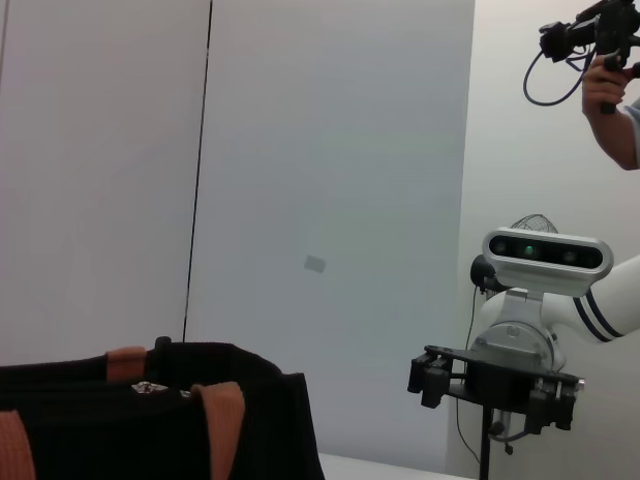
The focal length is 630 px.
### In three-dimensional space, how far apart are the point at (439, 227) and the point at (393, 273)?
9.0 centimeters

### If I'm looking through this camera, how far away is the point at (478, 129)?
211.9 centimeters

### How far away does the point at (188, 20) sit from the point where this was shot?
87.9 centimeters

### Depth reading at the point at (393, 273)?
86.8 centimeters

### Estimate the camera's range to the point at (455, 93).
84.8 centimeters

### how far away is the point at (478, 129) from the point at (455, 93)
132.9 centimeters

